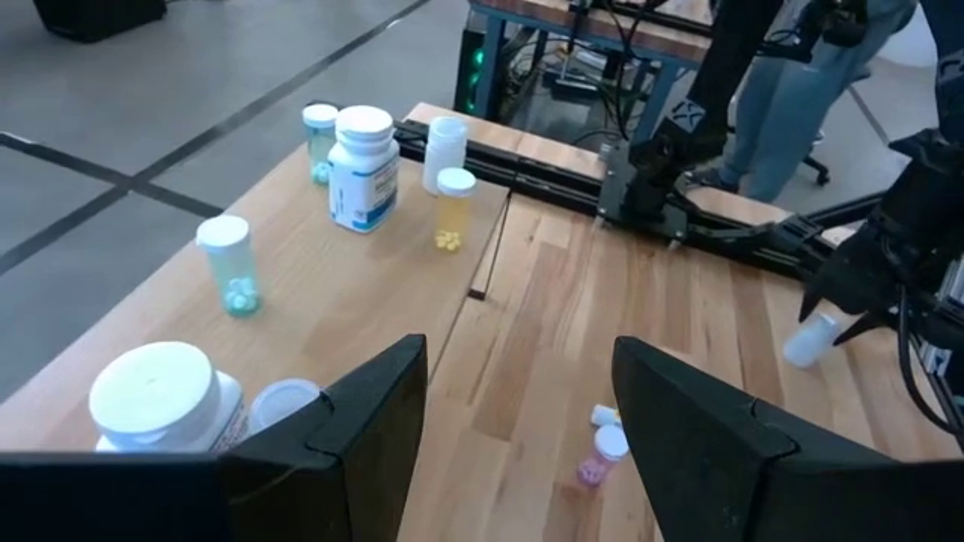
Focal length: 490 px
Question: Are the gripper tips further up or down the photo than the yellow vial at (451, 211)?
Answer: Down

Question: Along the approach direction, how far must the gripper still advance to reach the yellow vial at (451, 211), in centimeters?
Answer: Around 25.8 cm

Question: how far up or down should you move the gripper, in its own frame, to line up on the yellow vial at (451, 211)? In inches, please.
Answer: Down: 0.9 in

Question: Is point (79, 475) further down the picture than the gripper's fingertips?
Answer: Yes

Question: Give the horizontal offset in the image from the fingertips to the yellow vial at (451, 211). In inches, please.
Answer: Left: 1.4 in

